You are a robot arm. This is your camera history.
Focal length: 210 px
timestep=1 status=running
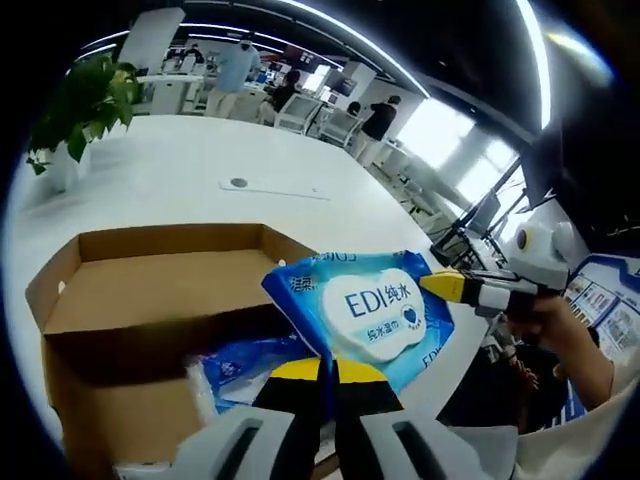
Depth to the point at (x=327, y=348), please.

From the lens, the point at (x=327, y=348) is about 111 mm away.

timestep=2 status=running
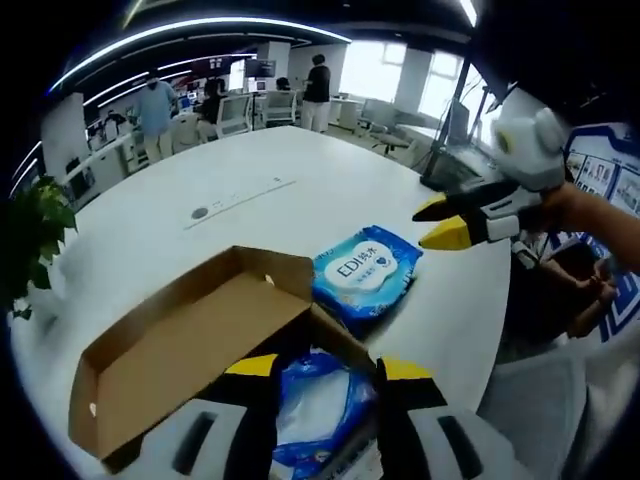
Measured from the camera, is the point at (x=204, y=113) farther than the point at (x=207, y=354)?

yes

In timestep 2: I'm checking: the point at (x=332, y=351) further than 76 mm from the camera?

yes

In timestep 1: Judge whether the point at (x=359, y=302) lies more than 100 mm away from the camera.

yes

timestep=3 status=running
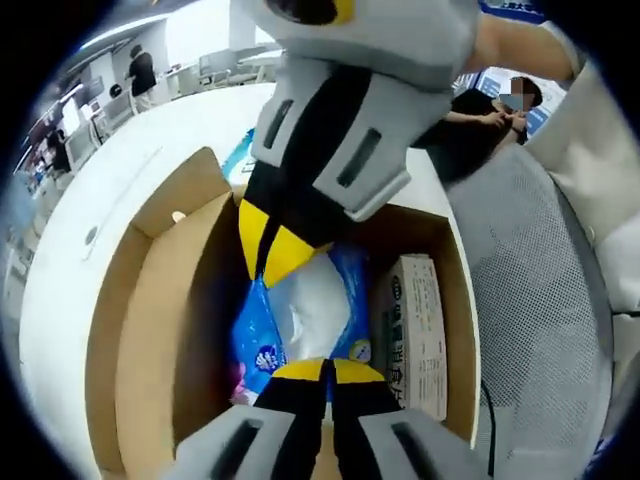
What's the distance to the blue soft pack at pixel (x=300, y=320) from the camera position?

Judging by eye, the blue soft pack at pixel (x=300, y=320) is 129 mm from the camera.

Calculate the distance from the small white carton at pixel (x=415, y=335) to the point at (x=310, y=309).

Measured in 3D, the distance from the small white carton at pixel (x=415, y=335) to the point at (x=310, y=309) is 68 mm.

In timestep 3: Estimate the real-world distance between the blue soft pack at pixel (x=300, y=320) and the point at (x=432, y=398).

Going straight from the blue soft pack at pixel (x=300, y=320) to the point at (x=432, y=398) covers 98 mm.

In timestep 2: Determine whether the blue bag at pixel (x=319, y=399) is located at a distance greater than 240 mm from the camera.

no

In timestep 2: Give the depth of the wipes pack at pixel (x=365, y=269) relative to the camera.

From the lens, the wipes pack at pixel (x=365, y=269) is about 271 mm away.

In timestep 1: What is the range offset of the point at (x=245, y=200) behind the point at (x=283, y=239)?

The front-to-back separation from the point at (x=283, y=239) back to the point at (x=245, y=200) is 129 mm.

